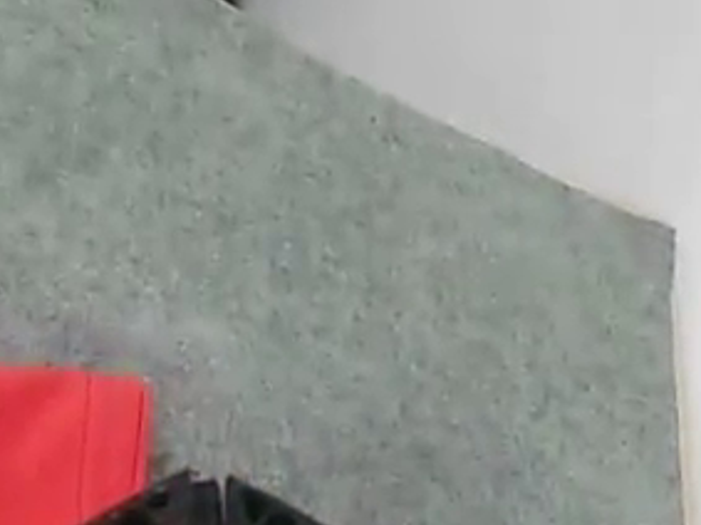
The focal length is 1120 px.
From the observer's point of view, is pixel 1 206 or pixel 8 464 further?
pixel 1 206

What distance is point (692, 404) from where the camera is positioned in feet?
1.826

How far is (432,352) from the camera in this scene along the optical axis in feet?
1.555

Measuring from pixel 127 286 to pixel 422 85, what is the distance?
0.435 m

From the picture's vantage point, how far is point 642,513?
19.93 inches

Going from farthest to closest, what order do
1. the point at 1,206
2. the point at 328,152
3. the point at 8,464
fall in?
1. the point at 328,152
2. the point at 1,206
3. the point at 8,464

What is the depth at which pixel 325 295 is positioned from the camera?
45.5cm

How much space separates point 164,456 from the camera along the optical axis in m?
0.390

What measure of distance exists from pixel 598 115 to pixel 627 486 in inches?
9.22

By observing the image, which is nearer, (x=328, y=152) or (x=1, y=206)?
(x=1, y=206)

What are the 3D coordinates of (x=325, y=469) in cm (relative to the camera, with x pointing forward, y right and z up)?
(42.4, -0.9, -7.9)

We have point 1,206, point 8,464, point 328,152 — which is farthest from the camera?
point 328,152

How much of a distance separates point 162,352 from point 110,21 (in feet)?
0.451

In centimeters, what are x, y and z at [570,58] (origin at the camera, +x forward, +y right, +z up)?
(68.4, 13.0, 12.0)

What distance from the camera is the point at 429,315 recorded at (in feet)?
1.577

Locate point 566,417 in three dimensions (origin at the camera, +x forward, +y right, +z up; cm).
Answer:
(50.3, 9.6, -6.9)

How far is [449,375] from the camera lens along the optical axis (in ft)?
1.559

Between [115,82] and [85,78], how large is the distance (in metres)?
0.012

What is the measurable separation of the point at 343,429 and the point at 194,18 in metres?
0.181

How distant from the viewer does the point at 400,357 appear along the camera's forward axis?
18.28 inches

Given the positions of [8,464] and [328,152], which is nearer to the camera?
[8,464]

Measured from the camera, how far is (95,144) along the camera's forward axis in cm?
42.2

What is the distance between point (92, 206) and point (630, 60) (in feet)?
1.158
